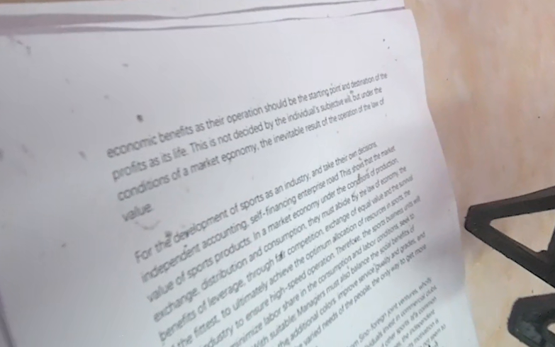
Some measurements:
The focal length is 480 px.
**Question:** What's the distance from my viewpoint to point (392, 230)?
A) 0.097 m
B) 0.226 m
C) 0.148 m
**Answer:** B

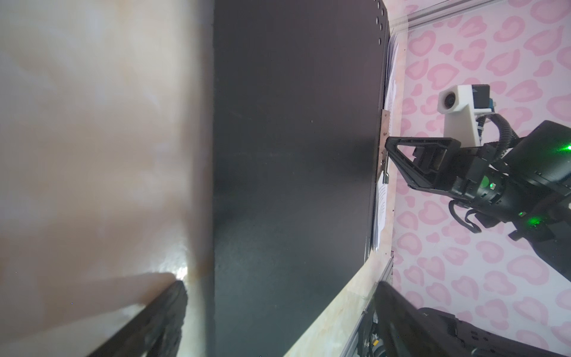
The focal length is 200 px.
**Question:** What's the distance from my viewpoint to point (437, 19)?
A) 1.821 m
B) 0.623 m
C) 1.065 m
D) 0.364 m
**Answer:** B

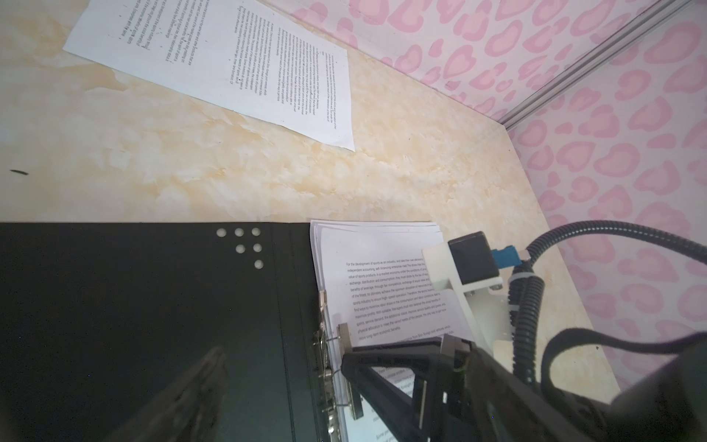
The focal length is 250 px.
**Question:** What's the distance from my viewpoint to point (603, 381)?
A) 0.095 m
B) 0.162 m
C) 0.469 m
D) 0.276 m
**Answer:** C

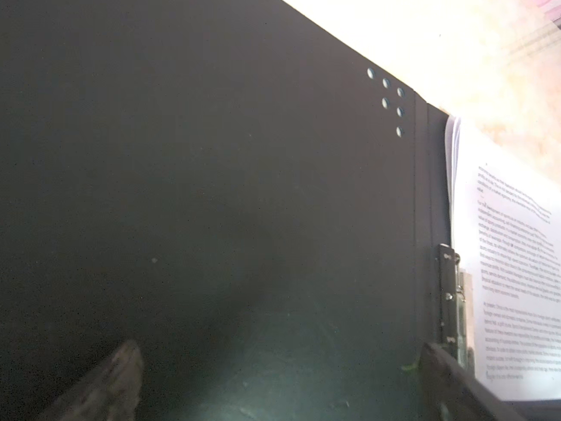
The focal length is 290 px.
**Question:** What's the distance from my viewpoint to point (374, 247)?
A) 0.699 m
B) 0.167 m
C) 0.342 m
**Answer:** B

